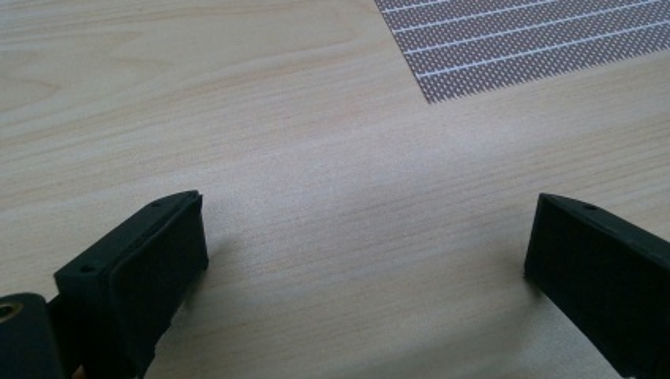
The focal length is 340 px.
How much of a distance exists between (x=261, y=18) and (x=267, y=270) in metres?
0.108

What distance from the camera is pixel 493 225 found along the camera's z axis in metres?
0.103

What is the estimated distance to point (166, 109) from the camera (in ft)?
0.404

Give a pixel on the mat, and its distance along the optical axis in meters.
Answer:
[522, 48], 0.136 meters

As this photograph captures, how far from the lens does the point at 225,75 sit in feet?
0.428

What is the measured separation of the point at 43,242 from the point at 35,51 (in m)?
0.087

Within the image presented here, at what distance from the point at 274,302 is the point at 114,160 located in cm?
7.3

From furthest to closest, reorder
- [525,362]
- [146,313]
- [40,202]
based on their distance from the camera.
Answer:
[40,202] > [525,362] > [146,313]

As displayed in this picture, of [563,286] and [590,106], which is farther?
[590,106]

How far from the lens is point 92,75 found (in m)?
0.131

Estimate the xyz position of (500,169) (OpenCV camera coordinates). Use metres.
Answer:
(0.054, -0.007, 0.111)

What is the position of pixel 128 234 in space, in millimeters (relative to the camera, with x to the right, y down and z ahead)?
(-40, 9, 65)

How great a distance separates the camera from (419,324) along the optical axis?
0.297 ft

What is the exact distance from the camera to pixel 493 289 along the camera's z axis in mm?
94

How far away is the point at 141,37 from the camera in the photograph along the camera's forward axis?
0.141m

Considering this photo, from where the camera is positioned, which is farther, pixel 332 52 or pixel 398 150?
pixel 332 52

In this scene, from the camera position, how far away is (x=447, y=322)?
0.297 feet
